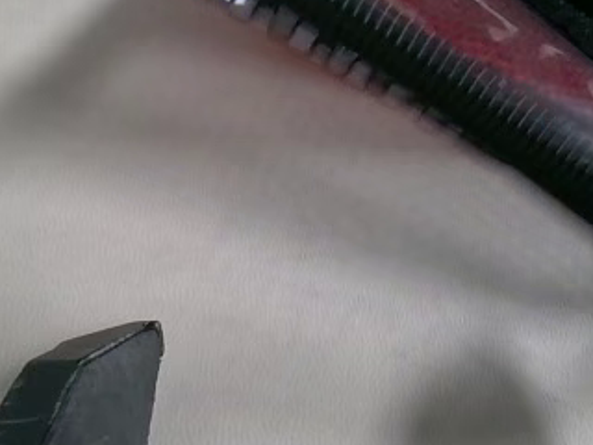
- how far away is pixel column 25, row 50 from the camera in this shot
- 15.7 centimetres.
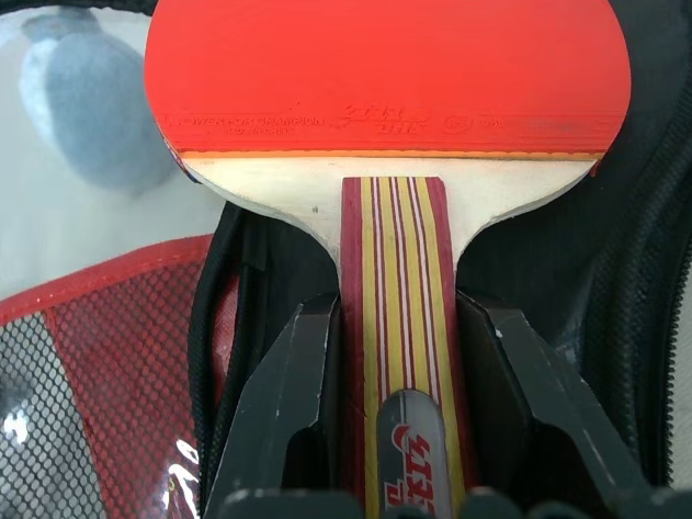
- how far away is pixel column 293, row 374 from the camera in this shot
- 6.5 centimetres.
